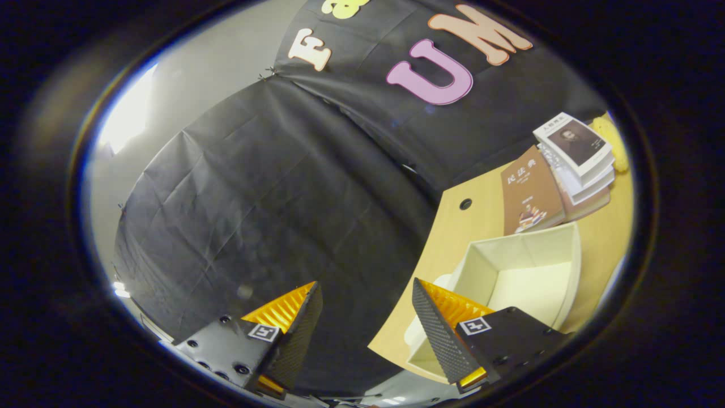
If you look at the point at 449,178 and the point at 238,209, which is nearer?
the point at 238,209

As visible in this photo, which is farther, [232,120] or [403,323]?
[232,120]

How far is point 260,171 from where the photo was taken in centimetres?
69.4

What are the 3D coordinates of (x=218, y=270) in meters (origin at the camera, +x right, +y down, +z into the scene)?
(-0.575, 0.263, 0.510)

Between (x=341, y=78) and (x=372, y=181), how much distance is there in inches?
26.75

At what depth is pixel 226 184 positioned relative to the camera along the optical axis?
0.613 metres

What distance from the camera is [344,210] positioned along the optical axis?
2.654 feet

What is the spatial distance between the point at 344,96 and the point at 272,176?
0.629m

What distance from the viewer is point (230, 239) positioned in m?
0.570

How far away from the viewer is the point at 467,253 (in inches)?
10.54

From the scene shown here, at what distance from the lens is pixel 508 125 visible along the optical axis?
507 millimetres

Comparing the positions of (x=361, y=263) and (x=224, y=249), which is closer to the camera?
(x=224, y=249)

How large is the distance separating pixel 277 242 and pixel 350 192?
40.5cm

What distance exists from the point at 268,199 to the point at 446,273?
2.406 ft

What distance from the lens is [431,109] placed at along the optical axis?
2.210 feet

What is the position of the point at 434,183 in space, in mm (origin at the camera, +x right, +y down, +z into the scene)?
(379, -177, 991)

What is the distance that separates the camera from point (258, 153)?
0.705 meters
